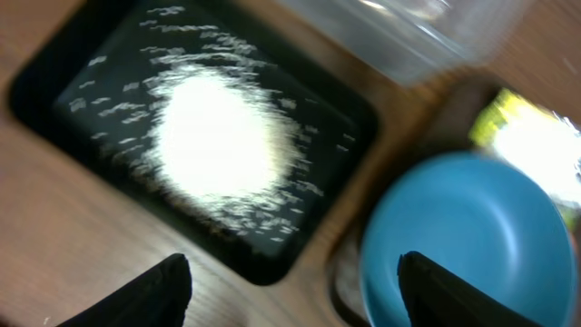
Q: Does the bowl at <472, 237> appear somewhere other than right of the photo's centre?
A: No
Q: Is it true that the part of the bowl at <472, 237> is anywhere but the left half of the image?
A: Yes
